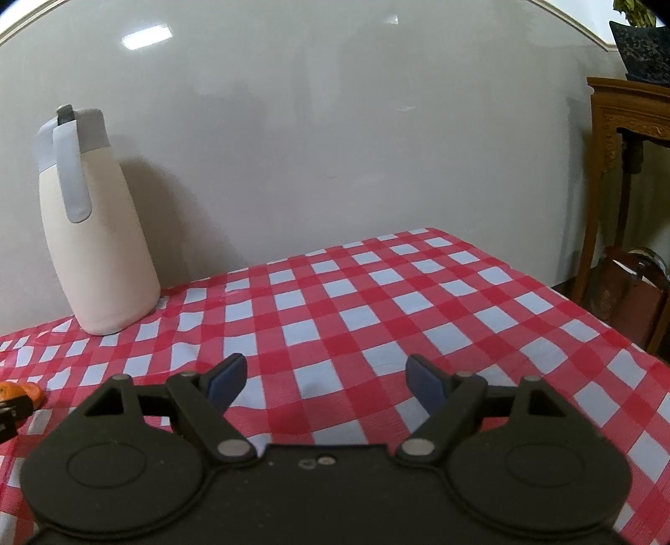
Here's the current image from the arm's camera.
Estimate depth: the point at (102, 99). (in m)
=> 0.294 m
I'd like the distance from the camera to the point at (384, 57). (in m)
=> 0.380 m
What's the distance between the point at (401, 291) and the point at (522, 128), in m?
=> 0.499 m
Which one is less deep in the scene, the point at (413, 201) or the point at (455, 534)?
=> the point at (455, 534)
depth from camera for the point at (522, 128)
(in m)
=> 0.493 m
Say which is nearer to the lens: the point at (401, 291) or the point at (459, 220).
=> the point at (401, 291)
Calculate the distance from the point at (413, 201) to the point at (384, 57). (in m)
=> 0.244 m
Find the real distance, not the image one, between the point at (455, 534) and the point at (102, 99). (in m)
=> 0.517 m
